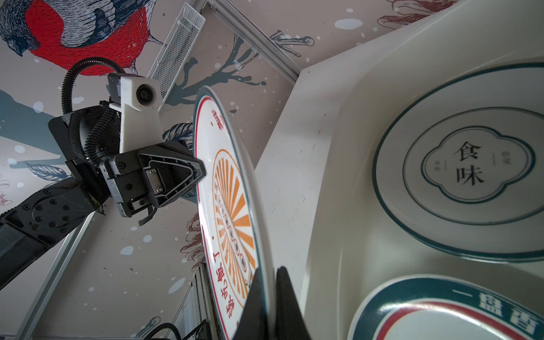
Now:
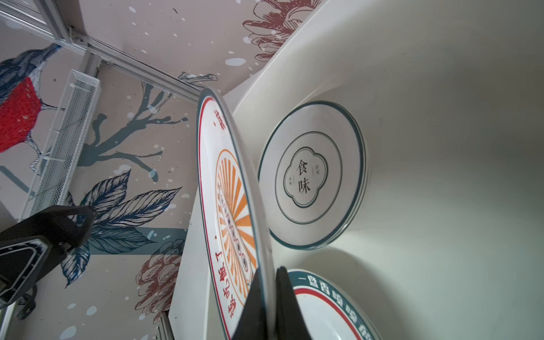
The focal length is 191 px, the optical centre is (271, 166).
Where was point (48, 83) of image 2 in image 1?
[157, 16]
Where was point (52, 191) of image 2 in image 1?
hidden
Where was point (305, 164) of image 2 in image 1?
[476, 148]
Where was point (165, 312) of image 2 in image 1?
[203, 264]
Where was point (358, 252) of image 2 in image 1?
out of view
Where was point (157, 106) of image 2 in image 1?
[242, 63]
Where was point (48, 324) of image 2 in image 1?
[114, 236]
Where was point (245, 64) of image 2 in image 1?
[360, 28]
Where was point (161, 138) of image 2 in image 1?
[238, 97]
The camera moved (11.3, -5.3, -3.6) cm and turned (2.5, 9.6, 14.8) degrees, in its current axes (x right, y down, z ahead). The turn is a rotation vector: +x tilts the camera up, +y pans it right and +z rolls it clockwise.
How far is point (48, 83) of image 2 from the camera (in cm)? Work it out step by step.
In image 1: (157, 16)
Lens distortion: small, but non-square pixels can throw off triangulation
Depth by eye ≈ 50.2 cm
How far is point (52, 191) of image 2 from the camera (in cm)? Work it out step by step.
In image 1: hidden, so can't triangulate
Depth by eye ≈ 48.1 cm
